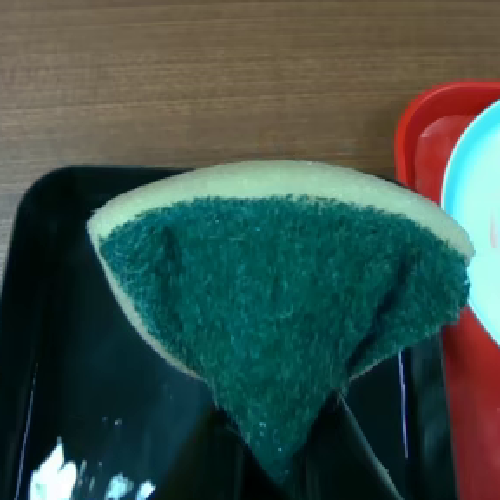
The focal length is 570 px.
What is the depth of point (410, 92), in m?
0.341
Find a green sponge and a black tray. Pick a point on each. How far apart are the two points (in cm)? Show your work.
Green sponge: at (282, 285), depth: about 7.4 cm
Black tray: at (80, 389), depth: about 25.7 cm
Gap across the image: about 11.9 cm
Depth gap = 25.7 - 7.4 = 18.3 cm
Straight-line distance = sqrt(gap across the image^2 + depth gap^2) = sqrt(11.9^2 + 18.3^2) = 21.8 cm
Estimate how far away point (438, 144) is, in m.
0.323
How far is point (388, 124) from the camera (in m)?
0.331
